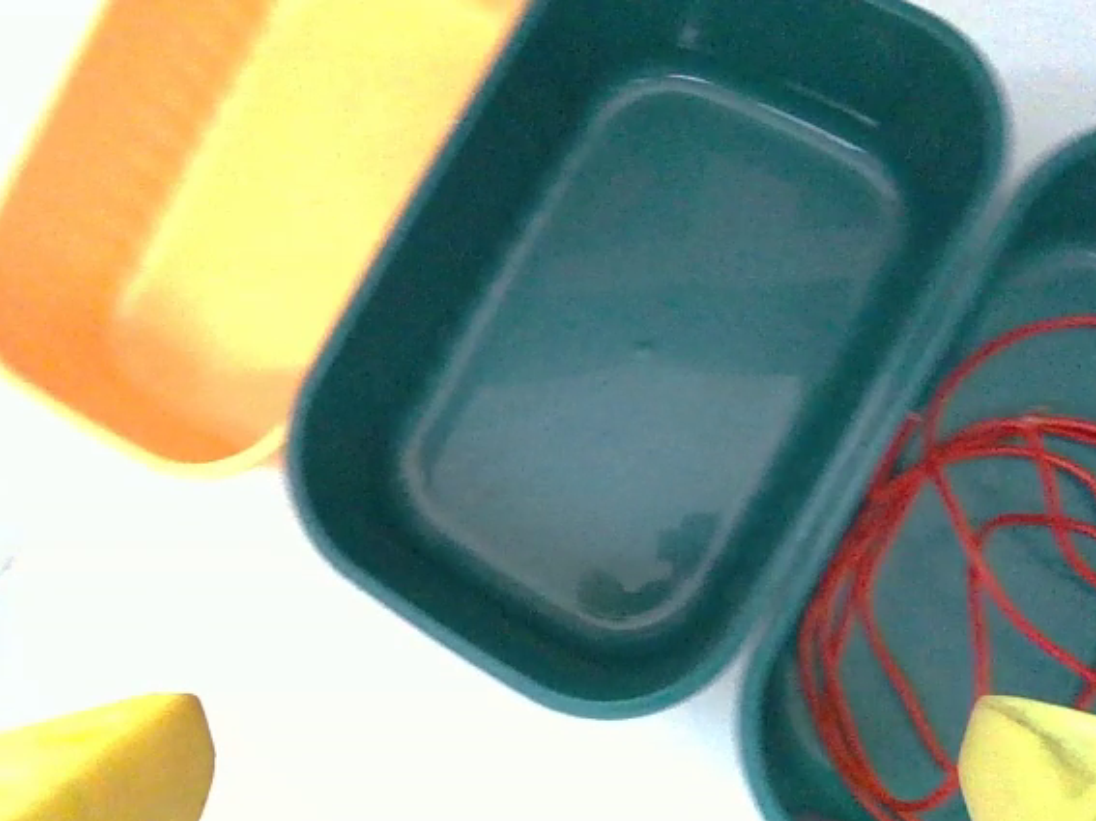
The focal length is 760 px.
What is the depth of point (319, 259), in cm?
32.9
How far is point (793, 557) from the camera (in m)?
0.22
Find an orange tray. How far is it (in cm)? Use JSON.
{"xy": [229, 153], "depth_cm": 34.5}
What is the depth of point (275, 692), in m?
0.31
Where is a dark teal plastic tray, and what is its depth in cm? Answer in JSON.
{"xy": [638, 317], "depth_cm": 29.9}
